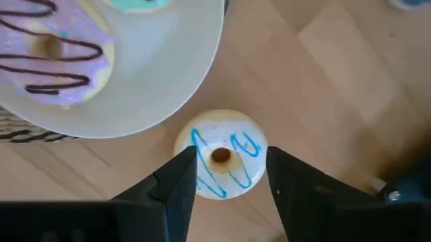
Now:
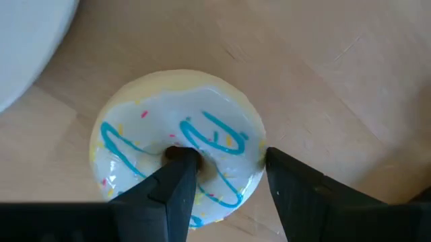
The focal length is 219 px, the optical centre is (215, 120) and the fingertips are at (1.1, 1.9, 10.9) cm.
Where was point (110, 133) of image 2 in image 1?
[195, 134]
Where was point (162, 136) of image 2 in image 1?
[221, 141]
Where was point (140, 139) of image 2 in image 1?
[209, 140]
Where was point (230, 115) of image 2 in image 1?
[255, 136]
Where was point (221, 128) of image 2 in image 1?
[249, 141]
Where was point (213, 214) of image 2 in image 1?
[233, 191]
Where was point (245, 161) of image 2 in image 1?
[257, 161]
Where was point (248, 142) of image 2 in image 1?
[260, 151]
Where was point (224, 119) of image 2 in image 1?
[251, 137]
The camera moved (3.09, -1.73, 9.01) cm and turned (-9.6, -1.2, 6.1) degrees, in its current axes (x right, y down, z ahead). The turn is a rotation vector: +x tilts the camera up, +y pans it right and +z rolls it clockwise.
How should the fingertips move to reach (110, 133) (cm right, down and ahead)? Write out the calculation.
Same point in image 1: (195, 134)
Lens distortion: small
Without the rotation = (195, 134) rotated by (9.6, 1.2, -6.1) degrees = (199, 99)
Shift in x = 199 - 110 = 89 px
Pixels from centre = 199 - 215 = -16 px
Depth = (focal length · move right - pixels from centre · move ahead) / shift = (219 · 3.09 - (-16) · 9.01) / 89 = (676.71 - (-144.16)) / 89 = 820.87 / 89 = 9.2 cm
Right of the camera = (x - centre x) · depth / focal length = (110 - 215) · 9.2 / 219 = -4.4 cm
Down from the camera = (y - centre y) · depth / focal length = (133 - 120) · 9.2 / 219 = 0.5 cm
From the fingertips = (right, down, depth) - fingertips = (-4.4, 0.5, 9.2) - (1.1, 1.9, 10.9) = (-5.5, -1.4, -1.7) cm
Between the fingers? no
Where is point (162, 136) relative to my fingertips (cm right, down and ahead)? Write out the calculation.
Same point in image 1: (221, 141)
Lens distortion: small
Without the rotation = (221, 141) rotated by (9.6, 1.2, -6.1) degrees = (226, 103)
Shift in x = 226 - 162 = 64 px
Pixels from centre = 226 - 215 = 11 px
Depth = (focal length · move right - pixels from centre · move ahead) / shift = (219 · 3.09 - 11 · 9.01) / 64 = (676.71 - 99.11) / 64 = 577.6 / 64 = 9.0 cm
Right of the camera = (x - centre x) · depth / focal length = (162 - 215) · 9.0 / 219 = -2.2 cm
Down from the camera = (y - centre y) · depth / focal length = (136 - 120) · 9.0 / 219 = 0.7 cm
From the fingertips = (right, down, depth) - fingertips = (-2.2, 0.7, 9.0) - (1.1, 1.9, 10.9) = (-3.3, -1.2, -1.9) cm
Between the fingers? maybe
